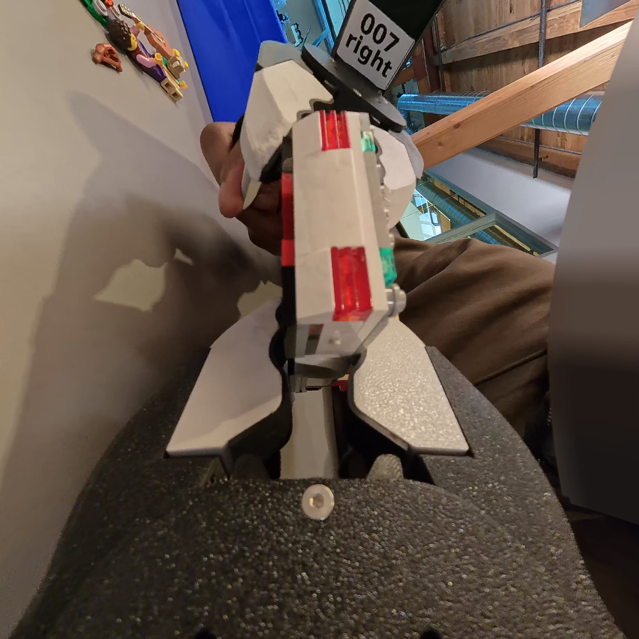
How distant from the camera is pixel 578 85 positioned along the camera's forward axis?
1386 mm

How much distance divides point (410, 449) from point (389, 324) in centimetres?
5.1

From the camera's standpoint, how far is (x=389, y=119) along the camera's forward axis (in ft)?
0.504

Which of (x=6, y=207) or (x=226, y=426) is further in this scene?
(x=6, y=207)

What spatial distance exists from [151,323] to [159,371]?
23 mm

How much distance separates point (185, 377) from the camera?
8.2 centimetres

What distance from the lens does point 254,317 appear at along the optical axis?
110 millimetres

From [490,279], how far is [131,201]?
335mm

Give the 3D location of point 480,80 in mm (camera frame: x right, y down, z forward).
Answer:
(2369, -3525, 3946)

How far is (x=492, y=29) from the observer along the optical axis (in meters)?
3.499

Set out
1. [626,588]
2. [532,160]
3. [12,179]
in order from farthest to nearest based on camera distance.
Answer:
[532,160] → [626,588] → [12,179]

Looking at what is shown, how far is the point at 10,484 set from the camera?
0.227ft

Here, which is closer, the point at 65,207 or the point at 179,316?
the point at 65,207

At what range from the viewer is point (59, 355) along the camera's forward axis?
89mm

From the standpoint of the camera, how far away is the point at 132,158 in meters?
0.155

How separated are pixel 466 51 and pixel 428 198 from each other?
187.9 centimetres

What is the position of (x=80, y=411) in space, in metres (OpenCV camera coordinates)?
(-0.079, 0.031, 0.089)

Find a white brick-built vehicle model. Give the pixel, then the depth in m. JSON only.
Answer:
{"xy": [332, 222], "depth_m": 0.064}
